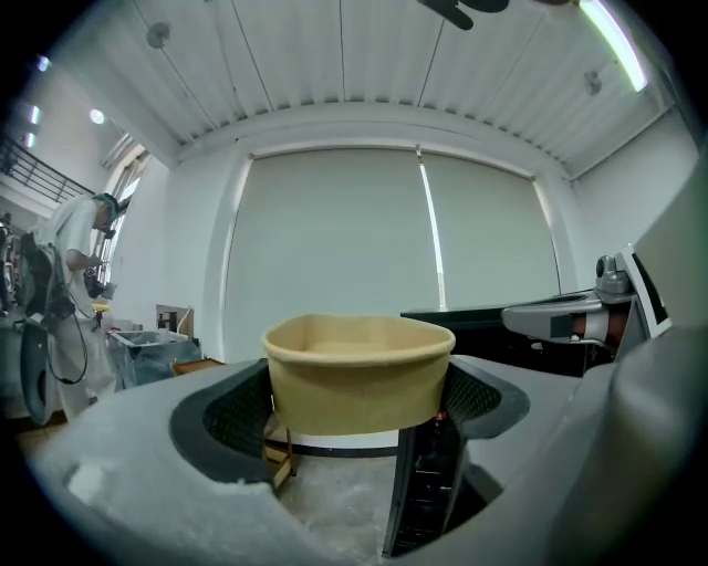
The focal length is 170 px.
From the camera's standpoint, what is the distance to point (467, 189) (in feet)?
4.45

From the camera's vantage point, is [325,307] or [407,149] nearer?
[325,307]

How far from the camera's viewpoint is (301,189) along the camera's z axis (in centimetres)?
131.7

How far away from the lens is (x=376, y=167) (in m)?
1.36

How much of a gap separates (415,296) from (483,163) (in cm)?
182.4

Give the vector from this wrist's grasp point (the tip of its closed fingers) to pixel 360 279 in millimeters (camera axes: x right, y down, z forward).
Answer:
(18, -68, 1105)

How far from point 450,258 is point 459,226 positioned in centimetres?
33.1

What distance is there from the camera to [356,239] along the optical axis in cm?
125.8

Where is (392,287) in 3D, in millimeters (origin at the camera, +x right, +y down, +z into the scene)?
(262, 51, 1210)

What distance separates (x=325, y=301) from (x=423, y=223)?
3.268ft

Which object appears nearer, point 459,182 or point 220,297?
point 220,297

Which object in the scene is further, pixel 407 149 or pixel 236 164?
pixel 407 149

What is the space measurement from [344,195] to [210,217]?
1.14 metres

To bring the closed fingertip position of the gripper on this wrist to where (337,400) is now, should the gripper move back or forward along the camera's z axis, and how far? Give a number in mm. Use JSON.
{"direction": "back", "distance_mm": 51}

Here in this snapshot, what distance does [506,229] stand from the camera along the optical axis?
51.45 inches

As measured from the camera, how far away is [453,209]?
131.6 centimetres

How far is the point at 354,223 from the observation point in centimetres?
127.5

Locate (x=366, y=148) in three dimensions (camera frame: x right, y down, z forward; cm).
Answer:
(10.1, -131.3, 139.5)

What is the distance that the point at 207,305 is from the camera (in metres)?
1.00

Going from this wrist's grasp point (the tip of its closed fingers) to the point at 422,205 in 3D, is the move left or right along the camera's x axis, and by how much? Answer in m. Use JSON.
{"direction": "right", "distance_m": 0.556}

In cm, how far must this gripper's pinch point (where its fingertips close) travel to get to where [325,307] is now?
110.5

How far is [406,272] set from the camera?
1228 mm

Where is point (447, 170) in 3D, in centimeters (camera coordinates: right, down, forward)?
(91.7, -111.6, 138.2)

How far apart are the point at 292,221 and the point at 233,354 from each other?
1191 millimetres

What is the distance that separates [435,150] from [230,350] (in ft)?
8.80
